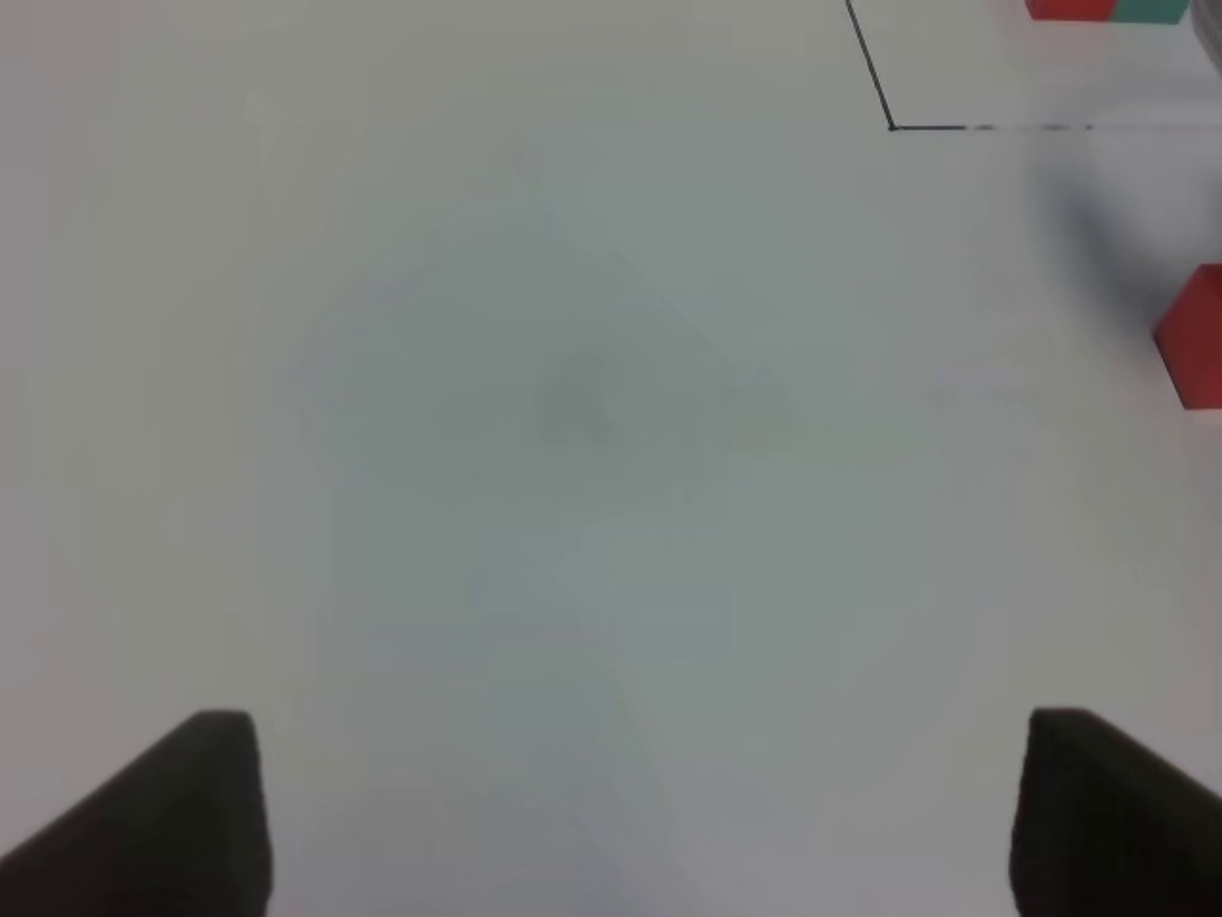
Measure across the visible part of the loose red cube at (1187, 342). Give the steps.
Actual size ≈ 4.9 cm
Edge pixels: (1187, 279), (1187, 409)
Size in the image = 409 - 279 = 130 px
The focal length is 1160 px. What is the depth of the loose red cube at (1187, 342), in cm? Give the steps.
Depth = focal length × actual size / size in the image = 1160 × 4.9 / 130 = 43.7 cm
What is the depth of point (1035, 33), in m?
0.565
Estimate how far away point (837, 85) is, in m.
0.536
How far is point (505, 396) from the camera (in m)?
0.428
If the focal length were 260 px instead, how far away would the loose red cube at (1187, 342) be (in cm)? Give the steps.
Depth = focal length × actual size / size in the image = 260 × 4.9 / 130 = 9.8 cm
